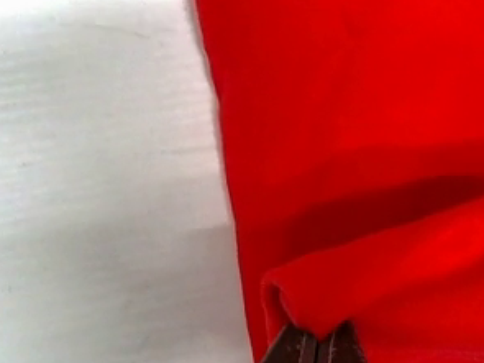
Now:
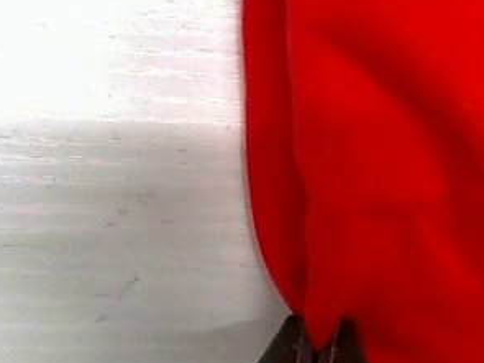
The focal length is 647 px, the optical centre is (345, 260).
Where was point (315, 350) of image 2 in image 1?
on the gripper
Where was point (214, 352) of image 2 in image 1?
out of view
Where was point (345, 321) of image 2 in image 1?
on the gripper
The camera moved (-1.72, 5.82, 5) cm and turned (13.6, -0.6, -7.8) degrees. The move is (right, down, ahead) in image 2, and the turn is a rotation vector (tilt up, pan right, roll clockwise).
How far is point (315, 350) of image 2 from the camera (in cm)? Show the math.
Same point in image 1: it moves with the camera, so can't triangulate
Depth ~ 12.0 cm
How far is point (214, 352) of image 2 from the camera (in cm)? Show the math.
Same point in image 1: out of view, so can't triangulate
Depth ~ 14.8 cm
